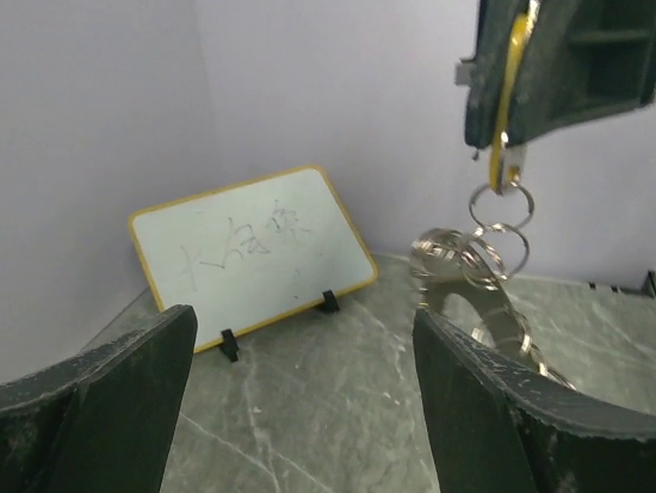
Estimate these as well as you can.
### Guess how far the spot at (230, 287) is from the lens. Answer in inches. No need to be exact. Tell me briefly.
The estimated depth of the spot at (230, 287) from the camera is 24 inches.

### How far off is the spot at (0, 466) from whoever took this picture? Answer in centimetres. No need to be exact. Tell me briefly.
The z-distance from the camera to the spot at (0, 466) is 6 centimetres.

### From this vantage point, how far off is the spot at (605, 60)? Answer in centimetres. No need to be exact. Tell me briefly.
The camera is separated from the spot at (605, 60) by 16 centimetres.

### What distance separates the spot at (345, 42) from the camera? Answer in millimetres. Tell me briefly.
The spot at (345, 42) is at a depth of 676 millimetres.

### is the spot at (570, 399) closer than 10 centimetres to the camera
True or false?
true

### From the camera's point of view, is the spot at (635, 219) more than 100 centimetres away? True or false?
false

